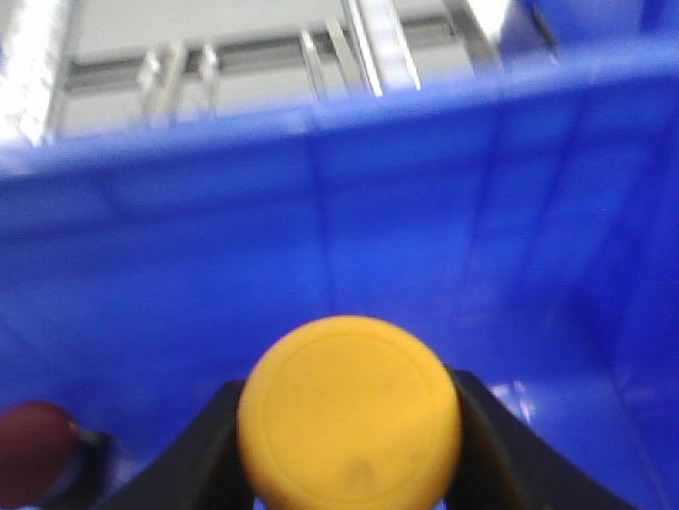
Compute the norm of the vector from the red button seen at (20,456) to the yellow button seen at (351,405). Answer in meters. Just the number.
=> 0.177
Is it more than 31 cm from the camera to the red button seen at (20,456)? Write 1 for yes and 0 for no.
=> 0
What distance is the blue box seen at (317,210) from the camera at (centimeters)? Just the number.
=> 23.2
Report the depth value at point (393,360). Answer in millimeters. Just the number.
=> 108
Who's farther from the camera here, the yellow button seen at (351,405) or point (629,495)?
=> point (629,495)
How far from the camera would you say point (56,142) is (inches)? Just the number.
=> 7.9
